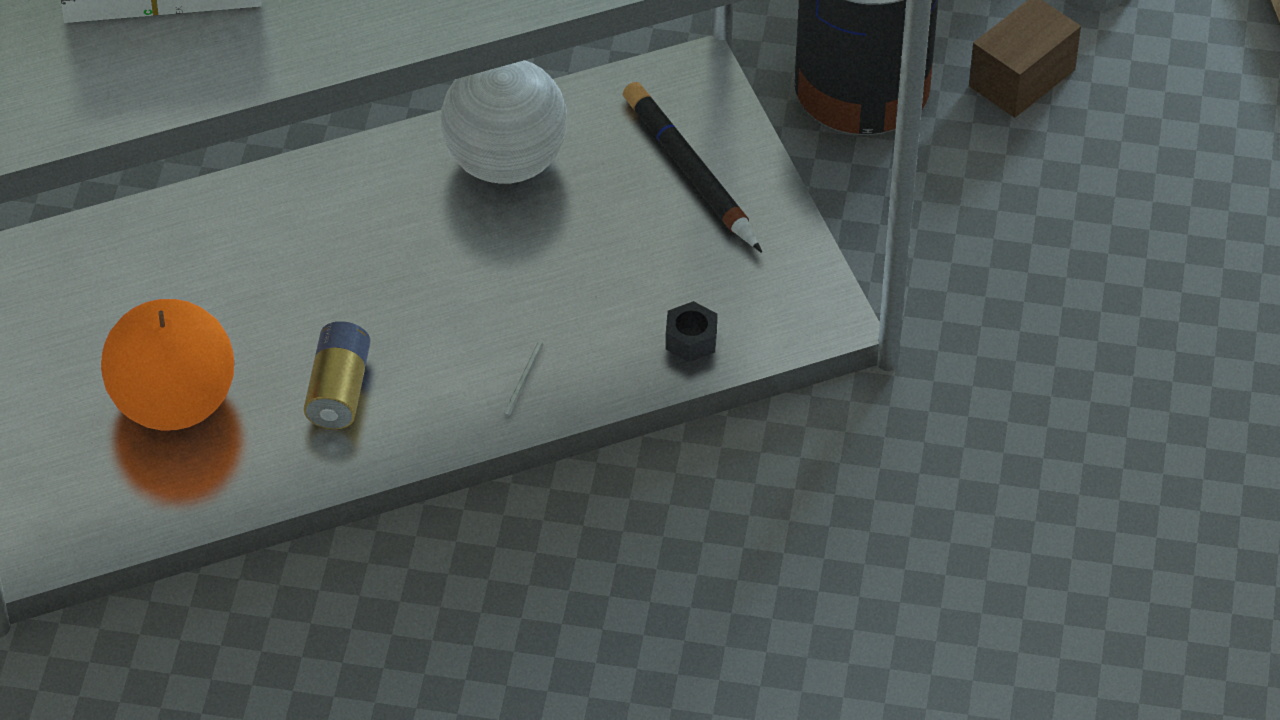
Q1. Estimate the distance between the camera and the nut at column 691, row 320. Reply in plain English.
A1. Along the camera's viewing axis, the nut at column 691, row 320 is 2.08 m out.

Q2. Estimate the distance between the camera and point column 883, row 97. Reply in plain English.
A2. Along the camera's viewing axis, point column 883, row 97 is 2.16 m out.

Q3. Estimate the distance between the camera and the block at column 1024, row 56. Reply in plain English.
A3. Along the camera's viewing axis, the block at column 1024, row 56 is 2.18 m out.

